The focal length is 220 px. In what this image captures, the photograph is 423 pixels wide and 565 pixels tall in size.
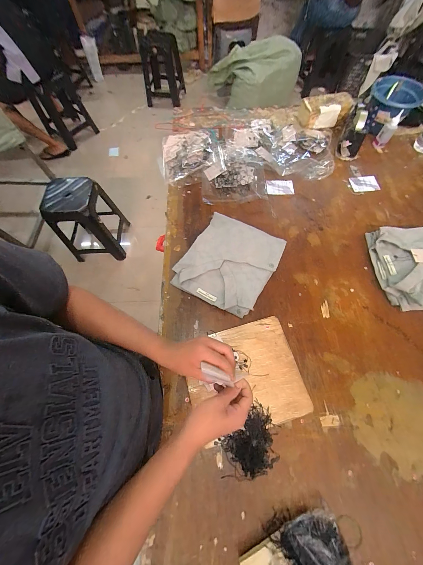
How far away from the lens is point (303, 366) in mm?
572

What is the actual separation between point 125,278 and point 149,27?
6.916ft

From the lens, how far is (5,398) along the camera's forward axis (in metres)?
0.190

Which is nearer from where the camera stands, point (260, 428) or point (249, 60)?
point (260, 428)

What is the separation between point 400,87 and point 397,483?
50.47 inches

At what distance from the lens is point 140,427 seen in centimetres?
32.8

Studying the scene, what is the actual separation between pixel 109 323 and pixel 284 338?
1.455 ft

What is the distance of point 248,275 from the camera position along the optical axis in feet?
2.068

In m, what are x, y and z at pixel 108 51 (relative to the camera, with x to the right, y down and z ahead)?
(-0.918, -2.056, 1.923)

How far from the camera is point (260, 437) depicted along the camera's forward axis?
19.92 inches

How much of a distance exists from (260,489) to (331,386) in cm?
28.6

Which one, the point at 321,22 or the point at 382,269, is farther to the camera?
the point at 321,22

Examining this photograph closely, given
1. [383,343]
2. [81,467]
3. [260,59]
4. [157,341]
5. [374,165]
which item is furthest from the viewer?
[260,59]

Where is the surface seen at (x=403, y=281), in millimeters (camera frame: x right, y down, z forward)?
(525, -3, 589)

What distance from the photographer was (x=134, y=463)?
1.026 ft

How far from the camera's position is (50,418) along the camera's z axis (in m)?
0.225

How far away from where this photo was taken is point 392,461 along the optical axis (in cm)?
49.1

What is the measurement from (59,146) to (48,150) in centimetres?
18.9

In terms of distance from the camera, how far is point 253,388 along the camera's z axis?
1.800 ft

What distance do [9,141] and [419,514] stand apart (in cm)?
193.0

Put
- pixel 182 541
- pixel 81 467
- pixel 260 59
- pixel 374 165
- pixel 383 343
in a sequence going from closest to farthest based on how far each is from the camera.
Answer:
pixel 81 467 < pixel 182 541 < pixel 383 343 < pixel 374 165 < pixel 260 59

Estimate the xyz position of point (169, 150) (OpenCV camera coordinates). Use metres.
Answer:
(-0.168, -0.533, 0.873)

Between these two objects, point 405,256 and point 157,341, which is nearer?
point 157,341
